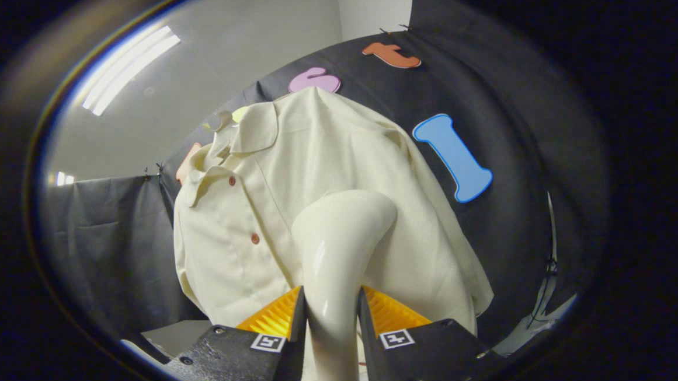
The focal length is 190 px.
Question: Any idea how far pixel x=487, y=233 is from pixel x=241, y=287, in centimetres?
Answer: I get 55.5 centimetres.

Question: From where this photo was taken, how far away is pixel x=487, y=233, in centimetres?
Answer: About 38.2 centimetres.

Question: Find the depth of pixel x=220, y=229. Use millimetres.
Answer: Approximately 211 millimetres.

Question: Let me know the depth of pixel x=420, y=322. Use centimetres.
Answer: Close to 7.1 centimetres.

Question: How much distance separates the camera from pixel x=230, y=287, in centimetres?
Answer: The camera is 19.4 centimetres from pixel x=230, y=287.

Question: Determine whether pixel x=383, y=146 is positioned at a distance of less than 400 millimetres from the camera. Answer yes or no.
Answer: Yes

